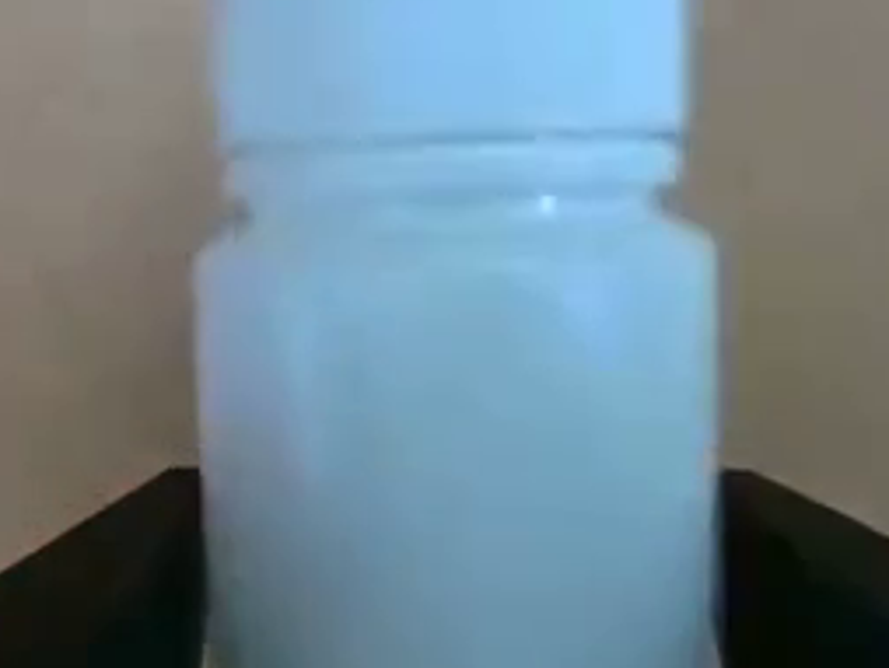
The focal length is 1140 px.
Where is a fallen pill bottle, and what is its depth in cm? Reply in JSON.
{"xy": [460, 393], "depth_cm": 7.9}
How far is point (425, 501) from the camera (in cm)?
8.1
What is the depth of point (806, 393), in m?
0.114
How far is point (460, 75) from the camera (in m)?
0.079
